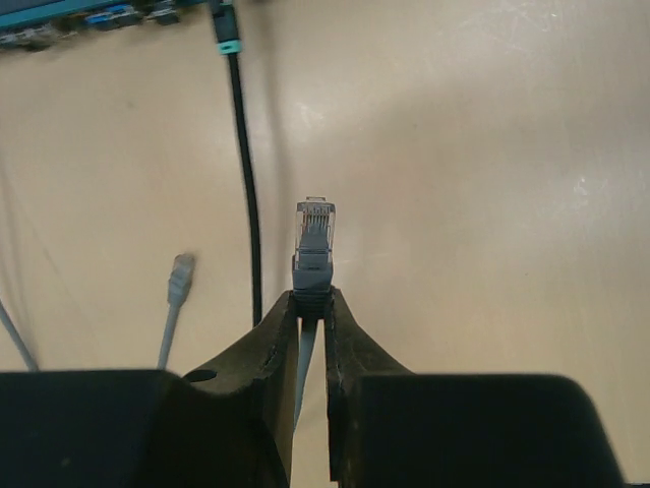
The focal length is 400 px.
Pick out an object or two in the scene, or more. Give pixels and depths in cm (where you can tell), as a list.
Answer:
- spare grey plug [180, 277]: 29.3 cm
- black cable [244, 173]

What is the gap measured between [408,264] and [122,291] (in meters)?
0.222

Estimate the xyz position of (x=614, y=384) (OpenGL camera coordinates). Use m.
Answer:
(0.179, -0.087, -0.243)

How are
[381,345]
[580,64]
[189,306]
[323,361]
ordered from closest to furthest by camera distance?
[323,361] < [580,64] < [381,345] < [189,306]

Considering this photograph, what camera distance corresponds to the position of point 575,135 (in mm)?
206

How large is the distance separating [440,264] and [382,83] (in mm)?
111

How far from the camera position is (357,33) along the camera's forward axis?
0.708 feet

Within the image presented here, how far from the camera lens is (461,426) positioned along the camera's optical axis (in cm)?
3.1

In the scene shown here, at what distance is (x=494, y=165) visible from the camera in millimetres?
220

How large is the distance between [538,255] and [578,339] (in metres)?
0.060

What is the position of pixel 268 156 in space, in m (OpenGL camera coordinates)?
(-0.035, 0.055, -0.250)

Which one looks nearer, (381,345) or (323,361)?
(323,361)

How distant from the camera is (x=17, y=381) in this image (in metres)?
0.034

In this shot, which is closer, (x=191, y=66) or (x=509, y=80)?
(x=509, y=80)

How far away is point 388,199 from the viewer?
0.241 meters

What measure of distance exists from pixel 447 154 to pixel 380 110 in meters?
0.044

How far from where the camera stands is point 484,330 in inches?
9.95

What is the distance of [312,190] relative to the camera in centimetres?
25.0
